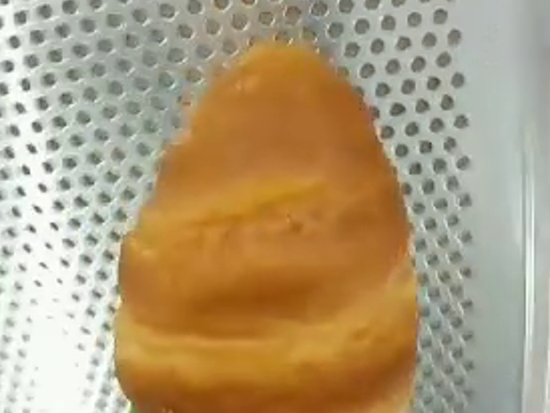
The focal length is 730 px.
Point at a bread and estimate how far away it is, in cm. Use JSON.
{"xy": [265, 307], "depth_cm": 9.9}
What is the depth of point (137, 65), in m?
0.218
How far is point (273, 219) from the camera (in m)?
0.100
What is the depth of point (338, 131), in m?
0.105
